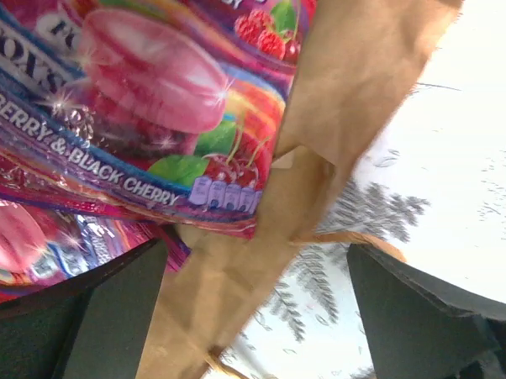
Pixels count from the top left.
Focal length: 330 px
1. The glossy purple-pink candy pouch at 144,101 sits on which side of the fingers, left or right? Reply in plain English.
Relative to my fingers, the glossy purple-pink candy pouch at 144,101 is on my left.
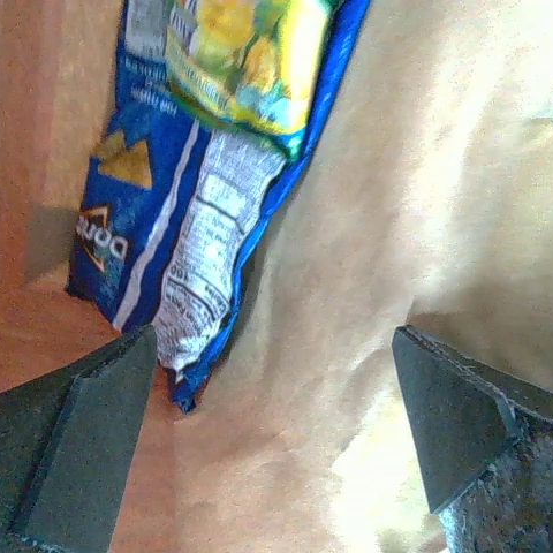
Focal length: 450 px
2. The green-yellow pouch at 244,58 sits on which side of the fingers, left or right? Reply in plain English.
Relative to my fingers, the green-yellow pouch at 244,58 is on my left.
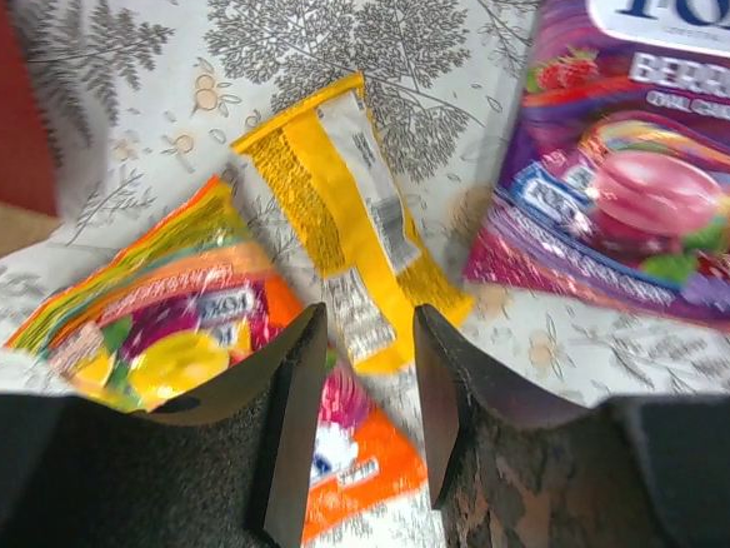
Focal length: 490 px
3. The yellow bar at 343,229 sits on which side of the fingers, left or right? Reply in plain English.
Relative to my fingers, the yellow bar at 343,229 is on my left.
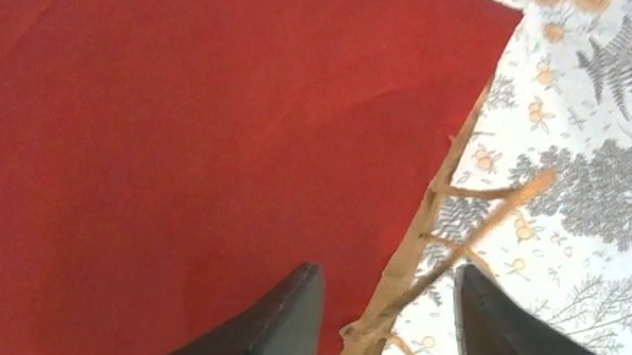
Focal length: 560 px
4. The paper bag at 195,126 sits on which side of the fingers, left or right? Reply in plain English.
Relative to my fingers, the paper bag at 195,126 is on my left.
